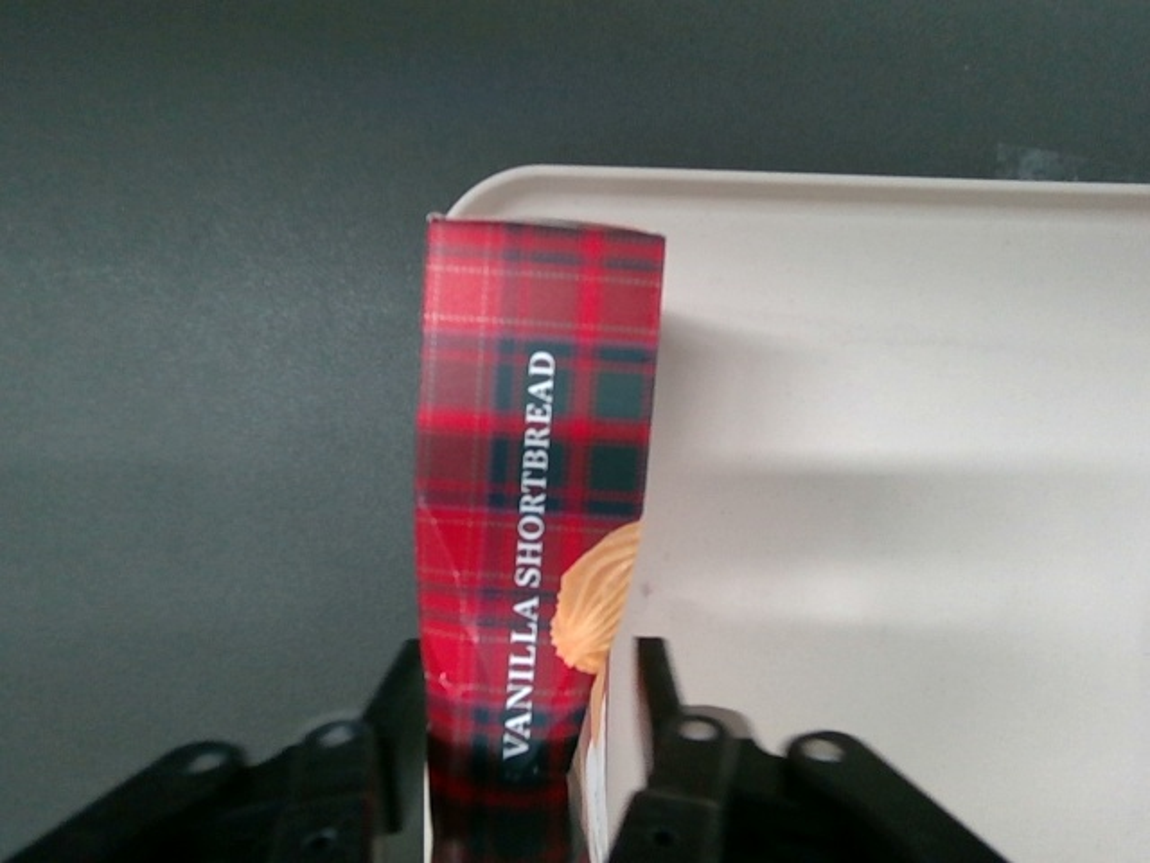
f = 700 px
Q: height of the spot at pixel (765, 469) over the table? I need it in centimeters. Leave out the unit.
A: 0
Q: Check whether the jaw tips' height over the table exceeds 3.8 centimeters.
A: Yes
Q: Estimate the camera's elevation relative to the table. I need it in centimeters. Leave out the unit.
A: 22
